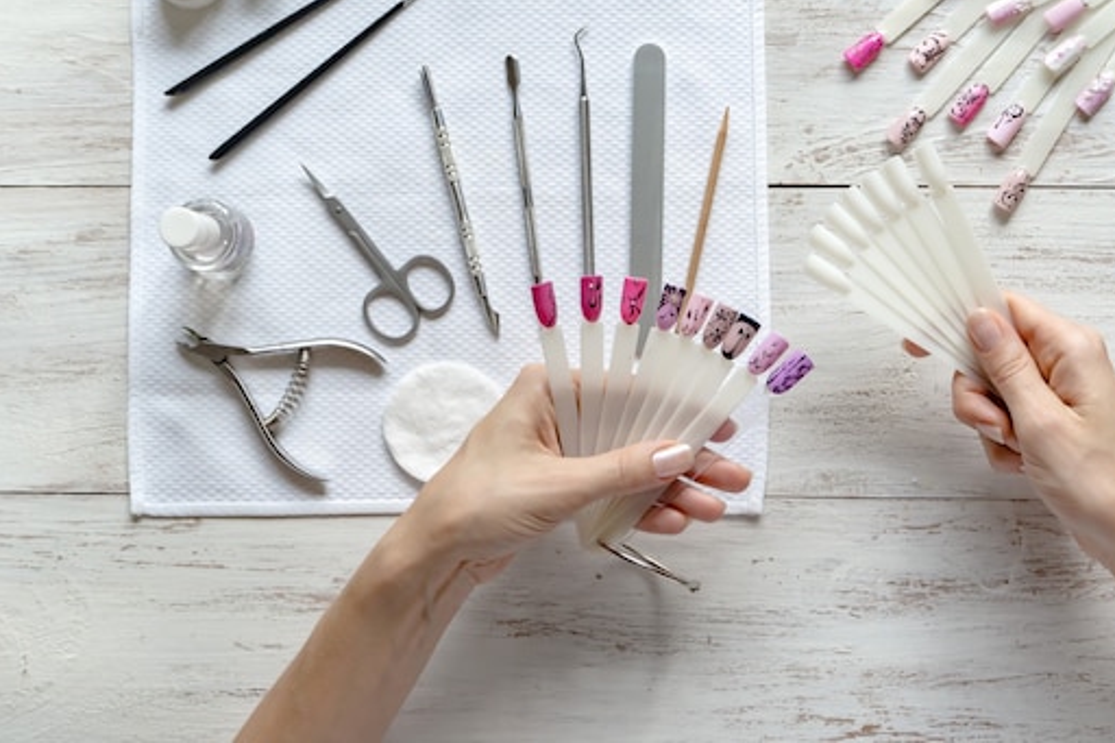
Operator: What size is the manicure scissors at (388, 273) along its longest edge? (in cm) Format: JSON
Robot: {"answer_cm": 9.1}
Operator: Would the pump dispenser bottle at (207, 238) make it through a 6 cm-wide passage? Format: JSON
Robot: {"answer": true}
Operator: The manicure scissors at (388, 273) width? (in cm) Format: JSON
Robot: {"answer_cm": 3.9}
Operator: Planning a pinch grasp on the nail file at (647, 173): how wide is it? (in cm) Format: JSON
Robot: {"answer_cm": 1.4}
